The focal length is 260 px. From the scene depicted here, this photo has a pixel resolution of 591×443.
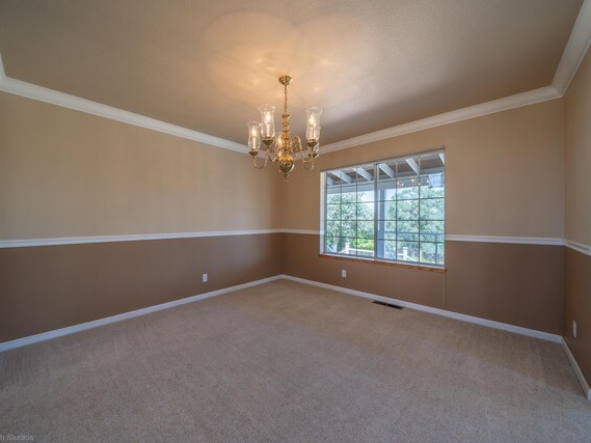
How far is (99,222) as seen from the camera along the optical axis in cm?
307

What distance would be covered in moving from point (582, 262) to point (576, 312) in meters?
0.47

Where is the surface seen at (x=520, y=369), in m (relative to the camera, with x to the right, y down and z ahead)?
(1.91, 1.26, 2.33)

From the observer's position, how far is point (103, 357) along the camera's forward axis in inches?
93.4

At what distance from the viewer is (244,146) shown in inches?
186

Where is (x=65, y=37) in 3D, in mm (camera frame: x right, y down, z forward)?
(-1757, -1403, 1941)

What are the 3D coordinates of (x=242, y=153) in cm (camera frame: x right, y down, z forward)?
(-98, -125, 477)

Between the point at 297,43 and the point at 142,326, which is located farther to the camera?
the point at 142,326

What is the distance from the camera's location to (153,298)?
3.53m

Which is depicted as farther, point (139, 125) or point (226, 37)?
point (139, 125)

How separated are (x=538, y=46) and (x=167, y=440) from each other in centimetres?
383

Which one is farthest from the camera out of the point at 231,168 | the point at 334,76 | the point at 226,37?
the point at 231,168

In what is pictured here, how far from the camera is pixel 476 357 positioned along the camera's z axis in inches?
99.1

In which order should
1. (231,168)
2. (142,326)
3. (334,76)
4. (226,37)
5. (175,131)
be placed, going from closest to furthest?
(226,37) < (334,76) < (142,326) < (175,131) < (231,168)

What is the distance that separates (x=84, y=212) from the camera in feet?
9.69

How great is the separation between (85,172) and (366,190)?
12.8ft

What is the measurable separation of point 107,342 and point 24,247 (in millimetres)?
1281

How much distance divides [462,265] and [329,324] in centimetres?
184

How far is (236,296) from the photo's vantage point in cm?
426

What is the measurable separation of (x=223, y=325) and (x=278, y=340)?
30.5 inches

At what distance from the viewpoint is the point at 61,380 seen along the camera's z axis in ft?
6.64

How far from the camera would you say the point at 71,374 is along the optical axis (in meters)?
2.11

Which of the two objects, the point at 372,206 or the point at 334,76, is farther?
the point at 372,206
